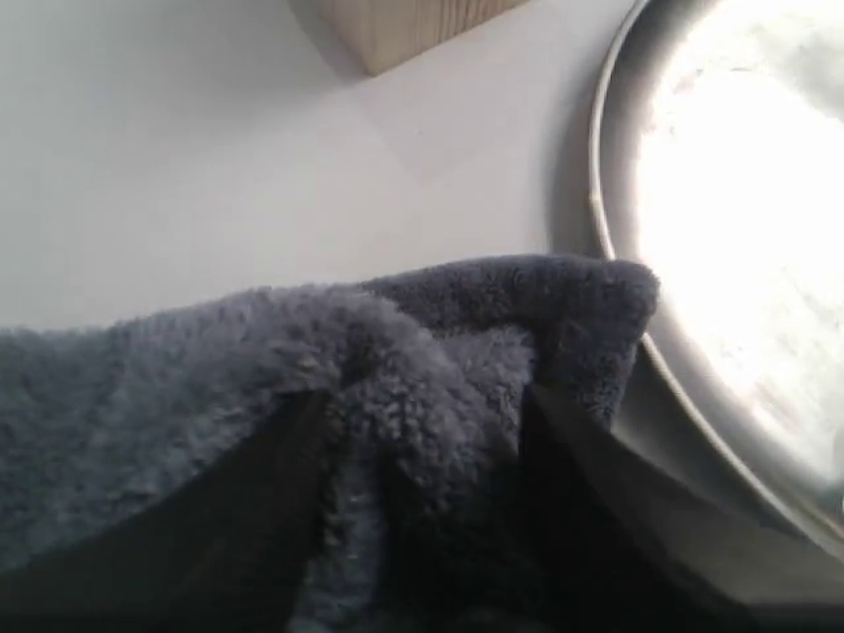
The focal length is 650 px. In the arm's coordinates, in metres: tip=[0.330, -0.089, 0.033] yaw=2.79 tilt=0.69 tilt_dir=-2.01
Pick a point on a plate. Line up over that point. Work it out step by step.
Plate: pixel (739, 198)
Where the gripper would land: (428, 460)
Error right in the image ~ 0.108 m
Error up in the image ~ 0.089 m
Image right, in the arm's axes = (cos(yaw), sin(yaw)) = (cos(2.79), sin(2.79)) = (-0.939, 0.344)
Image up, in the arm's axes = (-sin(yaw), cos(yaw)) = (-0.344, -0.939)
Move = error right * image right + error up * image up = 0.108 * (-0.939, 0.344) + 0.089 * (-0.344, -0.939) = (-0.132, -0.046) m
New position = tip + move = (0.330, -0.089) + (-0.132, -0.046) = (0.198, -0.135) m
Length of the move = sqrt((-0.132)**2 + (-0.046)**2) = 0.140 m
Lined up before the move (within 0.02 m)? 0.140 >= 0.02, so no
